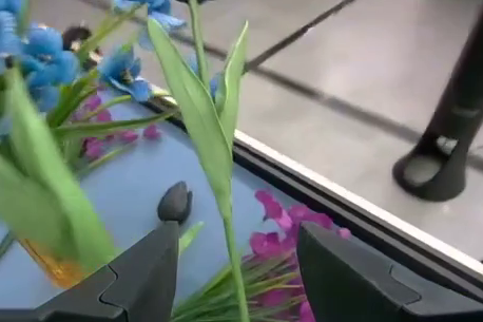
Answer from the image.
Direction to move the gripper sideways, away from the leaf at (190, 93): right.
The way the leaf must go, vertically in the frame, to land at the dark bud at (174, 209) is down.
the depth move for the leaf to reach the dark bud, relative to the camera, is farther
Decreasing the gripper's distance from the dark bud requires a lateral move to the left.
